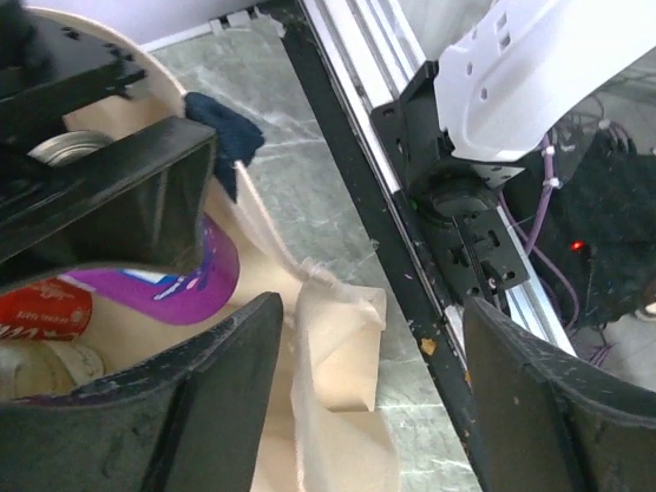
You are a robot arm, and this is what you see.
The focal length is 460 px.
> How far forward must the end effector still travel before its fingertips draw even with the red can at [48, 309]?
9.0cm
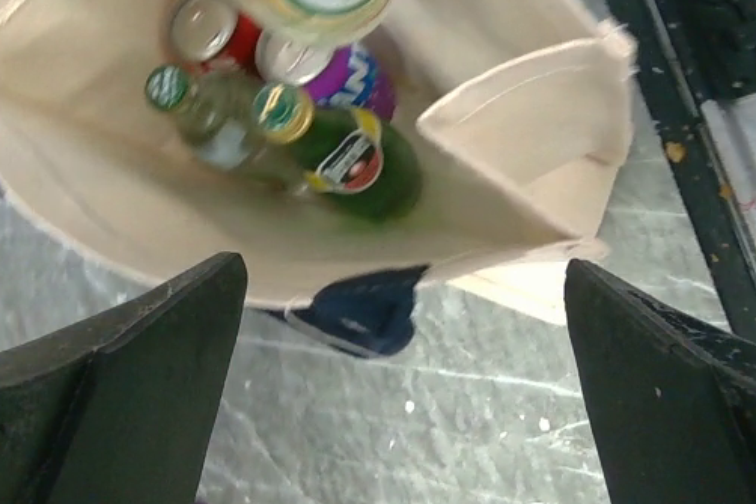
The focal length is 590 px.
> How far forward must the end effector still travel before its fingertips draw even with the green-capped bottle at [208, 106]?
17.5cm
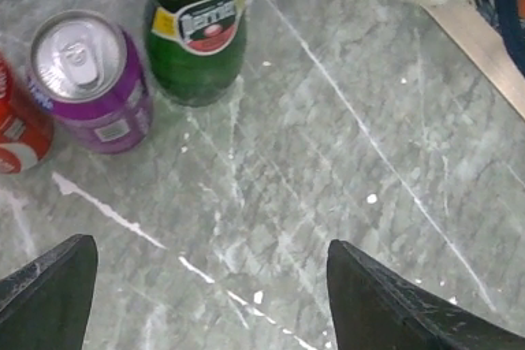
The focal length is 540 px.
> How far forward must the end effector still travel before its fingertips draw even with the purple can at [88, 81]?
14.9cm
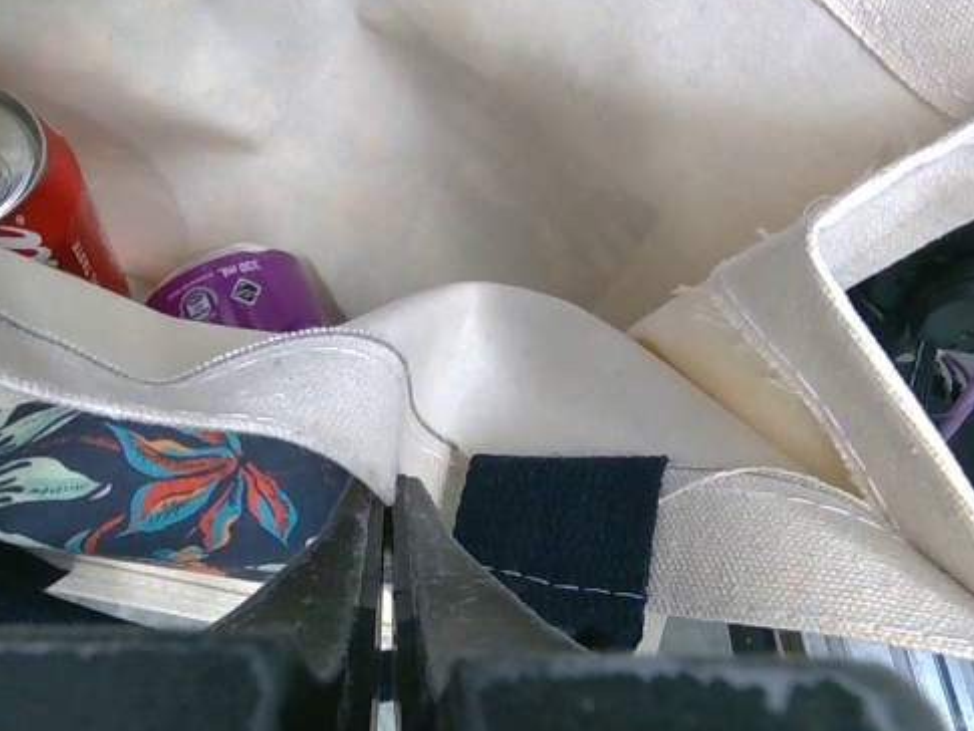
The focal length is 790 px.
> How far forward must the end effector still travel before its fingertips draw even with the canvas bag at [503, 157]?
13.9cm
